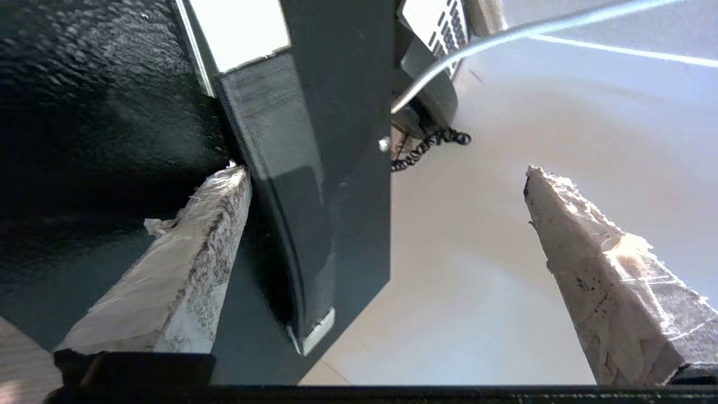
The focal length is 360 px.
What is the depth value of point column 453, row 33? 0.43 metres.
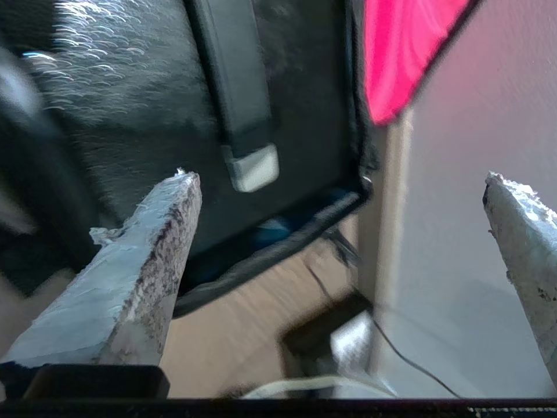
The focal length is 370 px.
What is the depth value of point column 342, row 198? 0.28 metres.
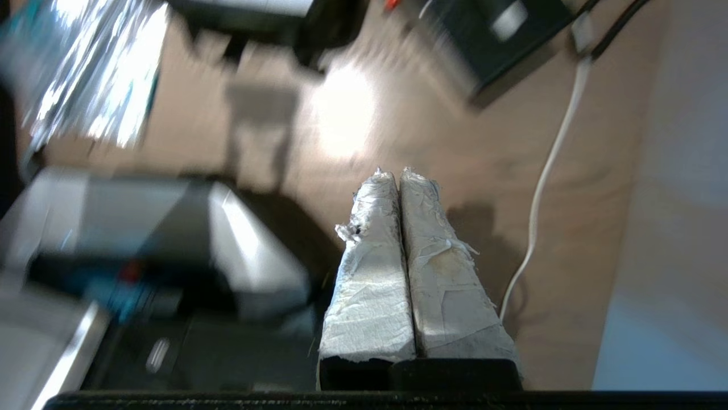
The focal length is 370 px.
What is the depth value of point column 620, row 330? 0.68 metres.
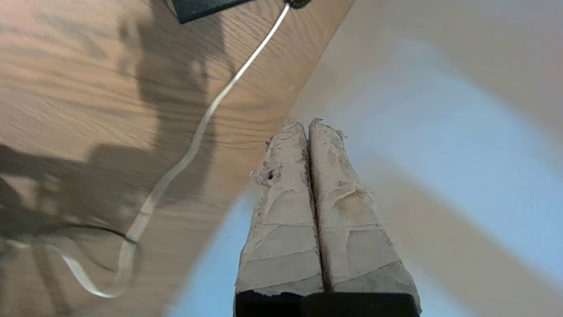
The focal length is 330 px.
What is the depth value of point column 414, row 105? 0.50 metres.
